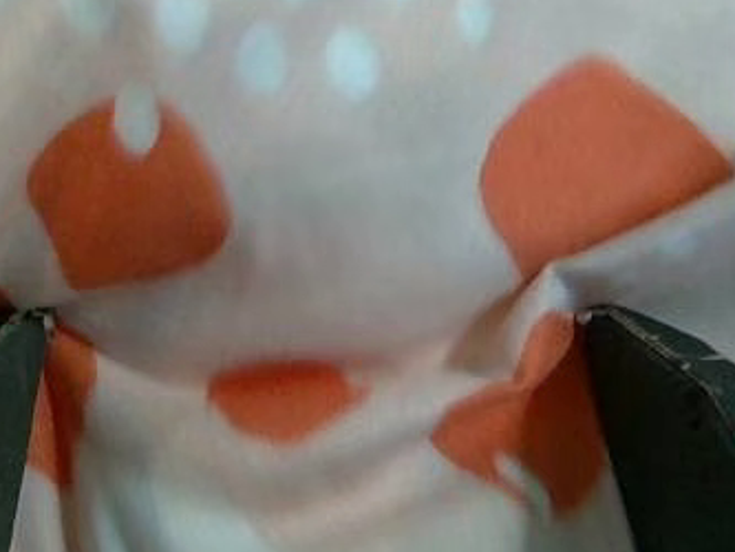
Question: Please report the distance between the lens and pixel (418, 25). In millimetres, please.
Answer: 96

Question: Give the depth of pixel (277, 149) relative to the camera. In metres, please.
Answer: 0.088

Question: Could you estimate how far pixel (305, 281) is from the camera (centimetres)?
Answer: 10.0

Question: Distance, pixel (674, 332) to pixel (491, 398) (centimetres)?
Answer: 2.1

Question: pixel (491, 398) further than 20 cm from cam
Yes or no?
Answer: No

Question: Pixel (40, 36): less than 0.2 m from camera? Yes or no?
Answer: Yes

